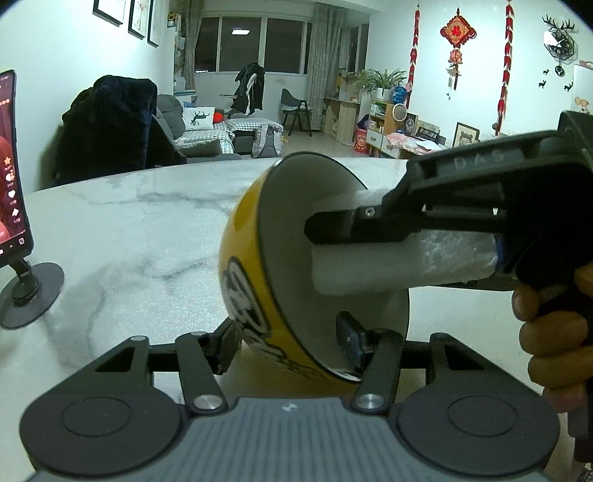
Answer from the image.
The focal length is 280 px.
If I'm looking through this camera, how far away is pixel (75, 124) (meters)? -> 0.678 m
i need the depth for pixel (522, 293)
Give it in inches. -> 3.9 in
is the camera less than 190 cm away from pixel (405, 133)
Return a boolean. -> false
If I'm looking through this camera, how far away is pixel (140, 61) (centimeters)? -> 173.6 cm
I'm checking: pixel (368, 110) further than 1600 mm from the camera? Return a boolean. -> true
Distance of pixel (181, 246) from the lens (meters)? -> 0.243 m
